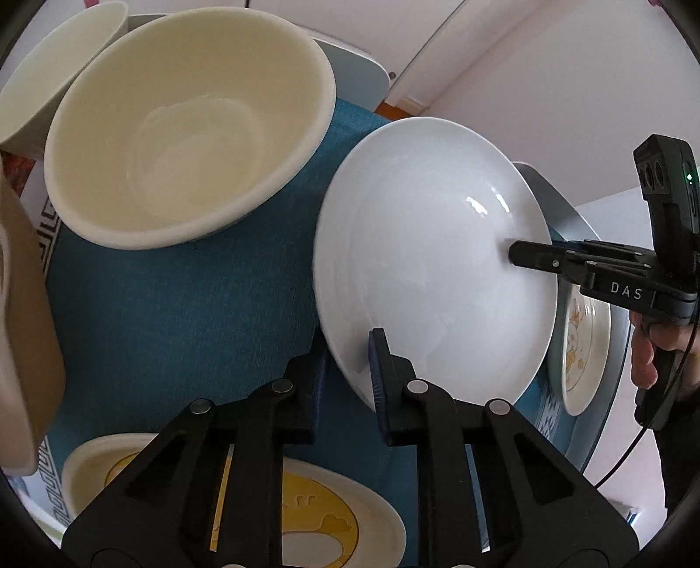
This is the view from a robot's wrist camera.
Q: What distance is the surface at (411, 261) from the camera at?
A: About 0.144m
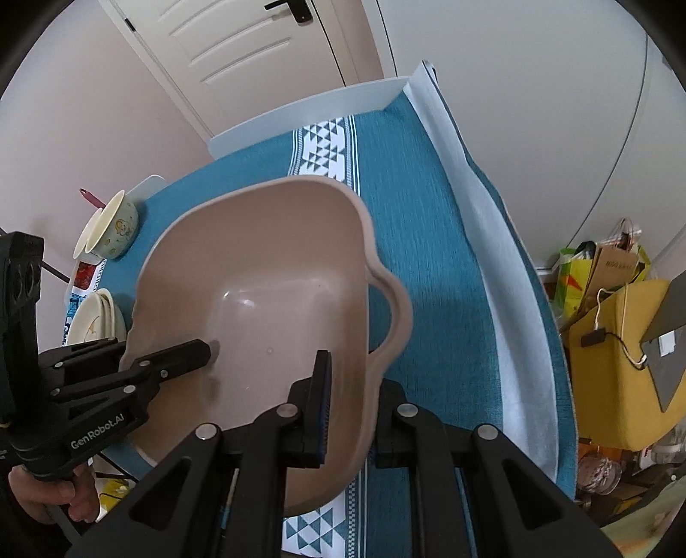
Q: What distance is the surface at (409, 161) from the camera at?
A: About 0.195m
